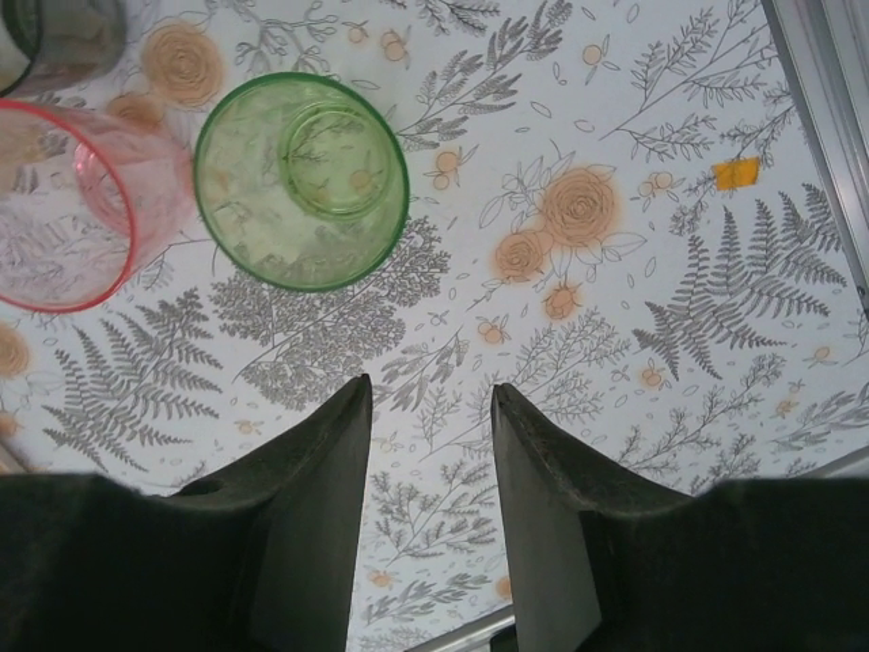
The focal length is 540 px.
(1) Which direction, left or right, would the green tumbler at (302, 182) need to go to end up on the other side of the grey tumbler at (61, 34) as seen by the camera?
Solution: left
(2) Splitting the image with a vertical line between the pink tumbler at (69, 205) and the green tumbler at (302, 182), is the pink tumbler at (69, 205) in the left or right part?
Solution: left
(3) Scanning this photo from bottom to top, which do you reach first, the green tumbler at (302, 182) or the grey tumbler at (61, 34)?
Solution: the green tumbler
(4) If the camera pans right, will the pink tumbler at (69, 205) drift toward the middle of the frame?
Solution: no
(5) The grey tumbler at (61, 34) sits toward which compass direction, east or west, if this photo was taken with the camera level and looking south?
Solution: east
